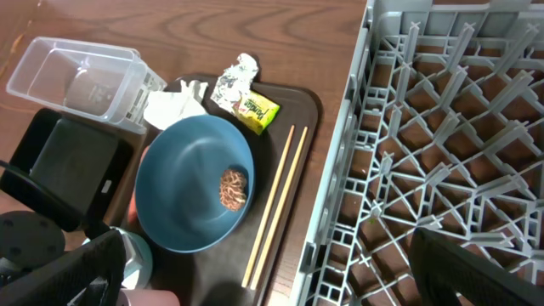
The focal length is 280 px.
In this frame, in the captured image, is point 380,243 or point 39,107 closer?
point 380,243

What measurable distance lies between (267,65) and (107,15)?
48.7cm

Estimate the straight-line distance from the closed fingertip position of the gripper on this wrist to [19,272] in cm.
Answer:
22.9

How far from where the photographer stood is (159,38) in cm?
59.1

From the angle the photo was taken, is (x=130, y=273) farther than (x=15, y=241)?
Yes

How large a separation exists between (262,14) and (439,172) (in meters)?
0.404

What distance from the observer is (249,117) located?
443 millimetres

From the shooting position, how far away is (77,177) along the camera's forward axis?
54.3 cm

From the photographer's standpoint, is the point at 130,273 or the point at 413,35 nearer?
the point at 413,35

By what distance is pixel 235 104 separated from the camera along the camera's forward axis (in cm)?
45.1

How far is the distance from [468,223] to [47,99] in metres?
0.798

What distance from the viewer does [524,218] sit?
289 mm

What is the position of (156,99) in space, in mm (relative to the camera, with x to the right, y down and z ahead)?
(-202, -93, 493)

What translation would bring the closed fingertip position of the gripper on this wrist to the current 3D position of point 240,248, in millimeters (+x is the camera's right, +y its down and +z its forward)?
(-42, 104, 300)

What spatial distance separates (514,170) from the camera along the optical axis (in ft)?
0.998

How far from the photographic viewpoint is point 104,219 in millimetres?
493

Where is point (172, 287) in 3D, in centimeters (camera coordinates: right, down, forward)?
(-14.5, 20.4, 41.1)

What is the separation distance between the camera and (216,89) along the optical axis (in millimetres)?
472

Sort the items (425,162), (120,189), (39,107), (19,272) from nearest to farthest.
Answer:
(19,272), (425,162), (120,189), (39,107)

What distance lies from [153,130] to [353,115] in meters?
0.361

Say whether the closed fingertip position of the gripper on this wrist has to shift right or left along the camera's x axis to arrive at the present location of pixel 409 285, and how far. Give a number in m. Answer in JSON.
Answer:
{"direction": "right", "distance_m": 0.045}

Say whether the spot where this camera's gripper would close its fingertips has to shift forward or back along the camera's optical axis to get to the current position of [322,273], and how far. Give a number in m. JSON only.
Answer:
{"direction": "forward", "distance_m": 0.243}

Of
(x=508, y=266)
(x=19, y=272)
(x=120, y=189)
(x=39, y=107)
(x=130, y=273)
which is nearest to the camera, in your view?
(x=19, y=272)

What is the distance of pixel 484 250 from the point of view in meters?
0.294

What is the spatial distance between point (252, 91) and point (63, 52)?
1.508 feet

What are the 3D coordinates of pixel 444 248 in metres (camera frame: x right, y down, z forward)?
(0.049, 0.027, 0.076)

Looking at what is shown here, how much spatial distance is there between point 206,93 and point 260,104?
0.389 ft
